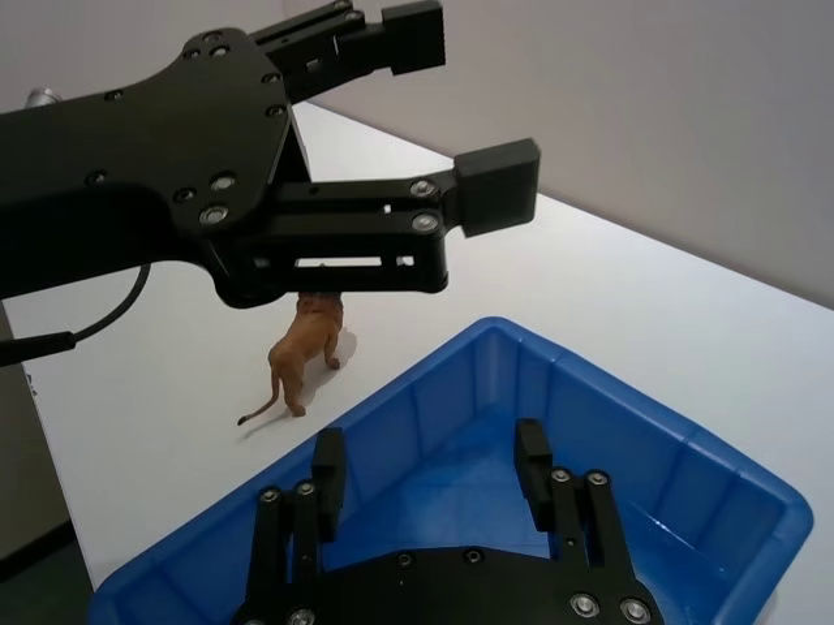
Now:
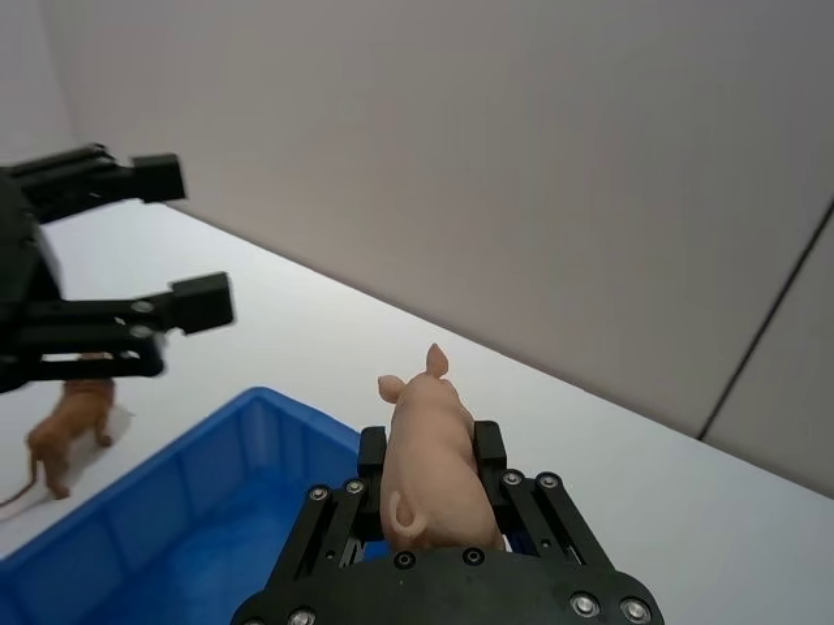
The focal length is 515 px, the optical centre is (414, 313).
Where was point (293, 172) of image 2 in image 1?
[515, 76]
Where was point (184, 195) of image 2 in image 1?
[440, 61]
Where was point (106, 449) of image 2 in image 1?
[334, 372]
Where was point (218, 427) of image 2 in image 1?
[451, 359]
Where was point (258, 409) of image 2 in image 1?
[494, 342]
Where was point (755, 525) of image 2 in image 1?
out of view
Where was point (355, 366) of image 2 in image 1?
[589, 299]
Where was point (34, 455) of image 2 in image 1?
[274, 372]
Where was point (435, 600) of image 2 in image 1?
on the gripper
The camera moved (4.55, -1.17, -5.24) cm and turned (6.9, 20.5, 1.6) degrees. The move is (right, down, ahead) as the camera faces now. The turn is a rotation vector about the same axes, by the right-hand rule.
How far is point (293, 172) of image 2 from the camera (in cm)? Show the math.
In image 1: (515, 76)
Lens distortion: small
With the camera's turn undone = (515, 76) rotated by (-6.9, -20.5, -1.6) degrees = (323, 149)
Parallax in x = 323 - 293 = 30 px
Pixels from centre = 323 - 414 = -91 px
Depth = (focal length × move right - pixels from centre × move ahead) / parallax = (515 × 4.55 - (-91) × (-5.24)) / 30 = (2343.25 - 476.84) / 30 = 1866.41 / 30 = 62.2 cm
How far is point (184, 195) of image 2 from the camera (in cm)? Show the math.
In image 1: (440, 61)
Lens distortion: small
With the camera's turn undone = (440, 61) rotated by (-6.9, -20.5, -1.6) degrees = (247, 126)
Parallax in y = 126 - 195 = -69 px
Pixels from centre = 126 - 313 = -187 px
Depth = (focal length × move down - pixels from centre × move ahead) / parallax = (515 × (-1.17) - (-187) × (-5.24)) / (-69) = (-602.55 - 979.88) / (-69) = -1582.43 / (-69) = 22.9 cm
